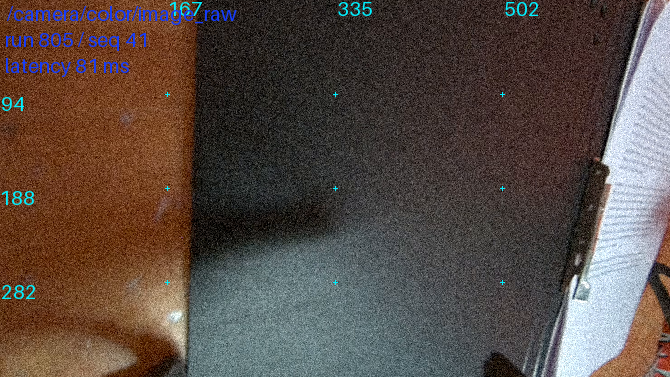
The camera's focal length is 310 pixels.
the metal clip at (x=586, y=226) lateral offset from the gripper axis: 192 millimetres right
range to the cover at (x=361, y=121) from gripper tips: 77 millimetres
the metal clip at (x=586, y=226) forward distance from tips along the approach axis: 131 millimetres
